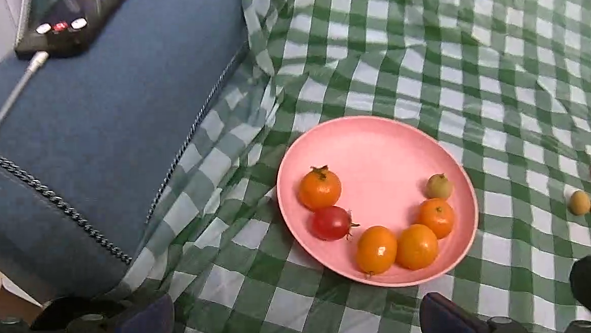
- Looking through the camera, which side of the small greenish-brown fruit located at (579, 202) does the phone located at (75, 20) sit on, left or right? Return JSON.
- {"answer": "left"}
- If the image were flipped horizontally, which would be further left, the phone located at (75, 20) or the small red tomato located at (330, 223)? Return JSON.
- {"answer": "the small red tomato"}
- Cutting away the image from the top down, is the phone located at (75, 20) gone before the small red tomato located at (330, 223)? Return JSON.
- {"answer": "yes"}
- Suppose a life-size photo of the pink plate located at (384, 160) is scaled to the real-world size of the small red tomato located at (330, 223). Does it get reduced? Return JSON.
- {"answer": "yes"}
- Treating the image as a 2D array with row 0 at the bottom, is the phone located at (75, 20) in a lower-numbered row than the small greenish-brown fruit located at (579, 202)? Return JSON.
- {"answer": "no"}
